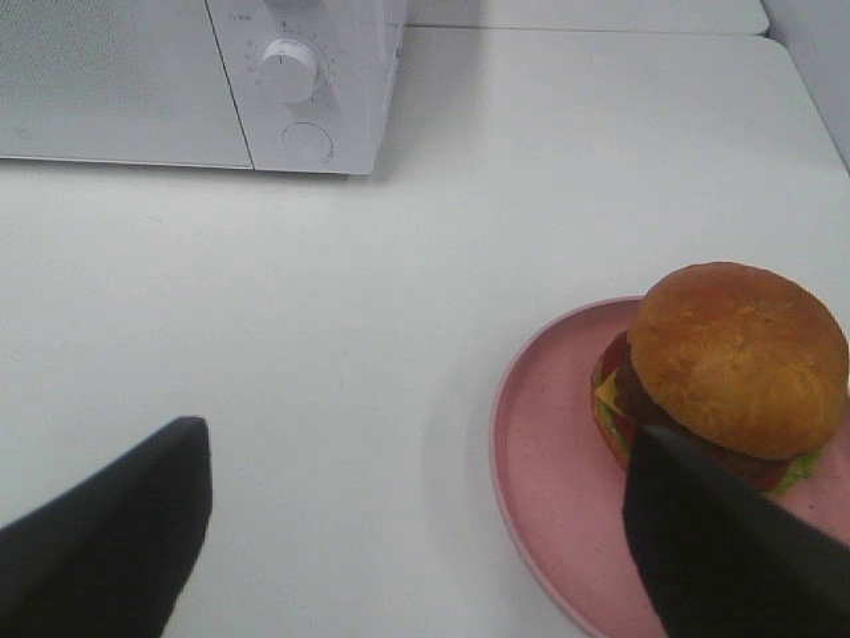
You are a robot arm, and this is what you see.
### Find the distance between the microwave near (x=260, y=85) and the camera.
Roughly 45 cm.

### Tell the distance of the fingers tips to the burger.
My estimate: 23 cm.

### For alignment with the microwave, is a rightward move of the end effector required?
Nope

### In the photo, does the pink plate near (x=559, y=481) appear to the left of the hand?
Nope

